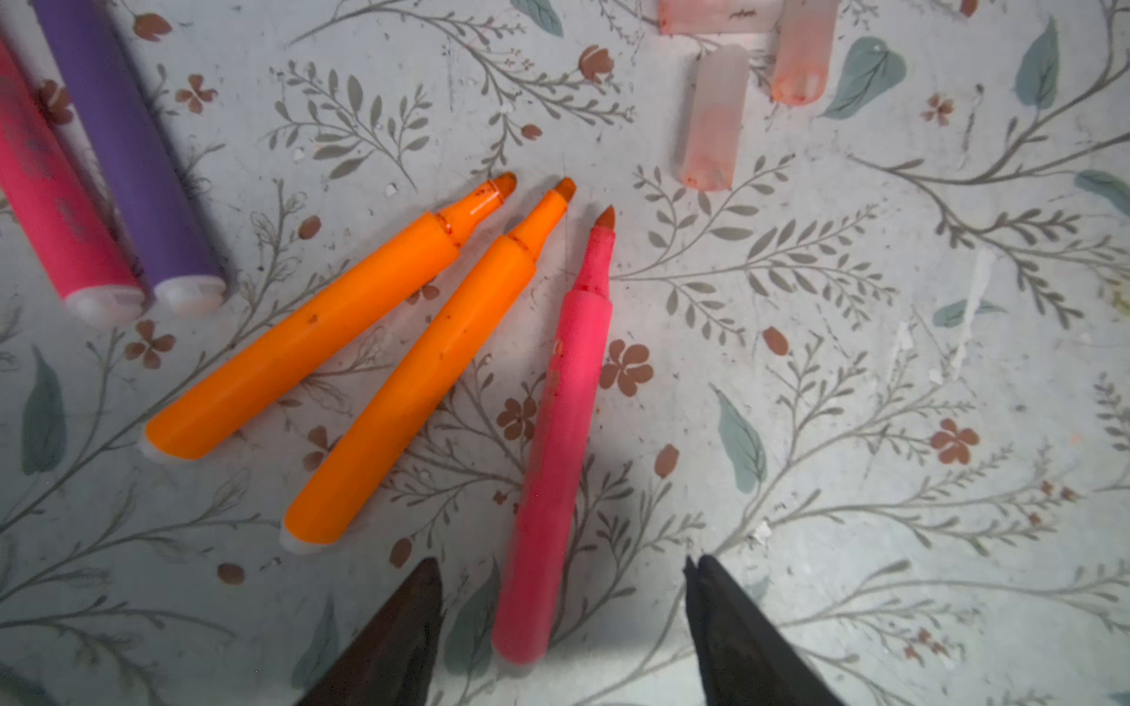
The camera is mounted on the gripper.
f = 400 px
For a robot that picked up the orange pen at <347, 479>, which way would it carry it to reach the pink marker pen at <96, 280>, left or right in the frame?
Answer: Left.
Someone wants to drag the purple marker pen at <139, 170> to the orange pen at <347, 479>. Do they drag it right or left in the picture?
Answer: Right.
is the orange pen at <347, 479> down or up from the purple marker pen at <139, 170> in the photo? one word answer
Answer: Down.
